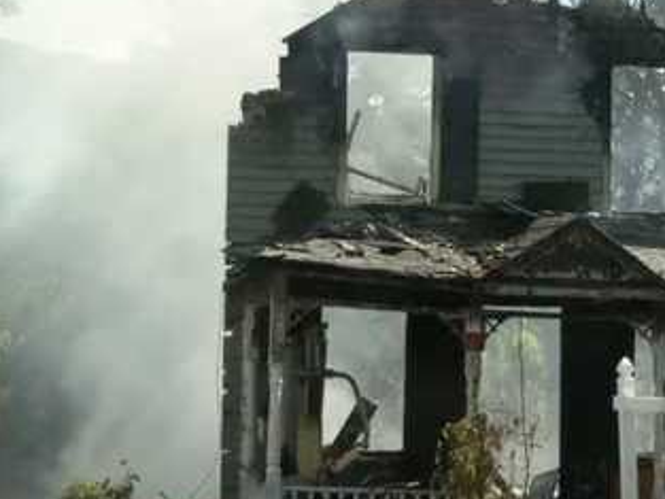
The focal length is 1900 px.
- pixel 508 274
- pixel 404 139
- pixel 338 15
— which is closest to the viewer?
pixel 508 274

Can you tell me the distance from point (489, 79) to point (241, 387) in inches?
176

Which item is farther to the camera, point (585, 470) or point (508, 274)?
point (585, 470)

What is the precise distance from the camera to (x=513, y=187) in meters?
21.1

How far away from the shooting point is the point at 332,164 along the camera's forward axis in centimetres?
2101

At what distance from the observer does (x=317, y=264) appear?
57.9 ft

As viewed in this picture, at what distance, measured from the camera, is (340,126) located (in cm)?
2101

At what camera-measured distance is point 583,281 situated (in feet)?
58.1

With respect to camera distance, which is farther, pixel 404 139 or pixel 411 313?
pixel 404 139

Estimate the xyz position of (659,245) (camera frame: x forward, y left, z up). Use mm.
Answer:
(19855, -3415, 46)

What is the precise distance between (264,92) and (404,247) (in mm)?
3464

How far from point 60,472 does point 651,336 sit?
1050 inches

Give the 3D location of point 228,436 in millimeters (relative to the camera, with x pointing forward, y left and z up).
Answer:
(22891, 1251, -2243)

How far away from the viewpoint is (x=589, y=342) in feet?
71.8

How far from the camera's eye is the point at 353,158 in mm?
36589

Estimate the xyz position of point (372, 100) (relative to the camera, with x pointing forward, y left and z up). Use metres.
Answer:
(37.36, -0.80, 2.93)

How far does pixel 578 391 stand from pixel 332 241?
4.57 m

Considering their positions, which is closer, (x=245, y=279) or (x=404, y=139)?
(x=245, y=279)

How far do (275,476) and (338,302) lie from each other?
6.16ft

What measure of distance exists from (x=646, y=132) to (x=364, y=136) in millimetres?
6689

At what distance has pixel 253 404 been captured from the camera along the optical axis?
66.1ft

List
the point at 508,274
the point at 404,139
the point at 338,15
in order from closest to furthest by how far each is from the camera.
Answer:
1. the point at 508,274
2. the point at 338,15
3. the point at 404,139

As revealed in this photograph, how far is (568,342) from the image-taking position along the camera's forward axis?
2189cm
